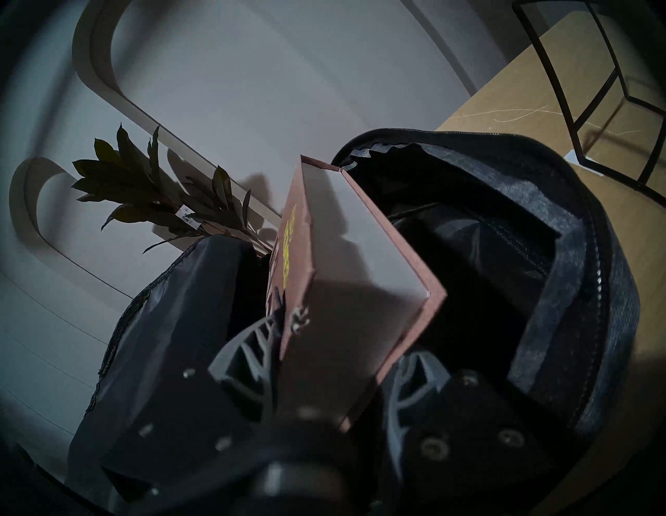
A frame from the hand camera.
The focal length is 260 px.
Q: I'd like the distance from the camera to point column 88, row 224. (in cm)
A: It's roughly 146.2 cm from the lens.
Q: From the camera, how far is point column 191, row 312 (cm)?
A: Estimated at 17.0 cm.
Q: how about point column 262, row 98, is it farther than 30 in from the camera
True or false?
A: True.
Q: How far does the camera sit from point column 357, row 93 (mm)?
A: It's 1176 mm away.
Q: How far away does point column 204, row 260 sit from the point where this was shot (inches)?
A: 8.7 in.
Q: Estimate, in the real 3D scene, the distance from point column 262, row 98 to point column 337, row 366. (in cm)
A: Just about 154.4 cm.
